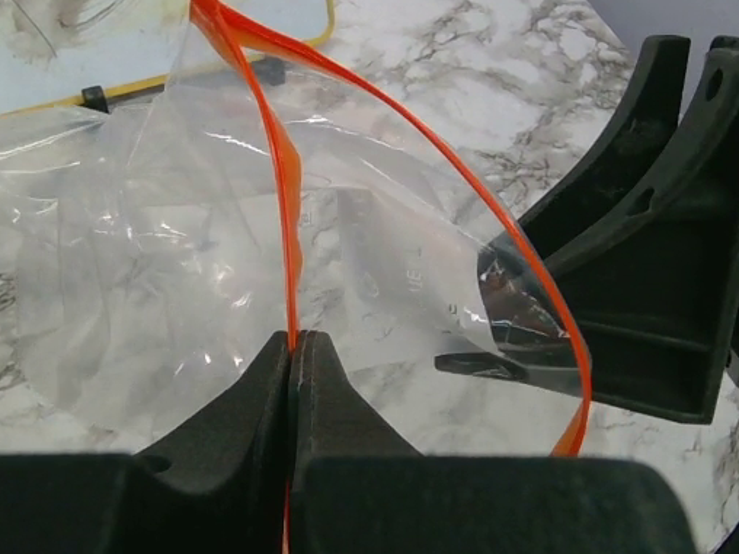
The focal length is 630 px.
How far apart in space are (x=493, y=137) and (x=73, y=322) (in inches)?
15.53

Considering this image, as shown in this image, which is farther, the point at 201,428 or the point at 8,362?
the point at 8,362

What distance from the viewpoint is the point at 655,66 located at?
21.2 cm

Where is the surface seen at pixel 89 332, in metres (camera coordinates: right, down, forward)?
(-0.168, 0.033, 0.367)

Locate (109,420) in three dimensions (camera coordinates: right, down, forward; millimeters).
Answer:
(-152, 84, 358)

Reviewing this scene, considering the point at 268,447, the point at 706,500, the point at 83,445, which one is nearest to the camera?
the point at 268,447

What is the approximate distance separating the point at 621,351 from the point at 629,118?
0.081 m

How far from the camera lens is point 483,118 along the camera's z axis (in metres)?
0.590

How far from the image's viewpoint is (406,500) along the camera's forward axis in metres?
0.033

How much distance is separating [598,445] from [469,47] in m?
0.389

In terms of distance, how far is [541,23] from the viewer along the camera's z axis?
0.688 meters

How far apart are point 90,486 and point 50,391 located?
36.8 centimetres

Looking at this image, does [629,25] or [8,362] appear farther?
[629,25]

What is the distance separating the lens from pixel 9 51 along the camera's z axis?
1.225 feet

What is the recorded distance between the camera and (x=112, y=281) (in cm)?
37.9

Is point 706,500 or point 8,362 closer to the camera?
point 8,362

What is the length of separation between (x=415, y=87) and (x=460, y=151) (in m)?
0.073

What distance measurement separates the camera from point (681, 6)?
0.710 meters

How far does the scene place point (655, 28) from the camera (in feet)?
2.424

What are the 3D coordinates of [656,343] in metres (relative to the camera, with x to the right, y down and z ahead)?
(0.082, 0.019, 0.185)

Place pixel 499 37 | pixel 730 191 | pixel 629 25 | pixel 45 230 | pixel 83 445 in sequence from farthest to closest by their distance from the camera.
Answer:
pixel 629 25 → pixel 499 37 → pixel 45 230 → pixel 83 445 → pixel 730 191

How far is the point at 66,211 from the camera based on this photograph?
38.9 centimetres

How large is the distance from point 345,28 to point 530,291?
1.484 ft
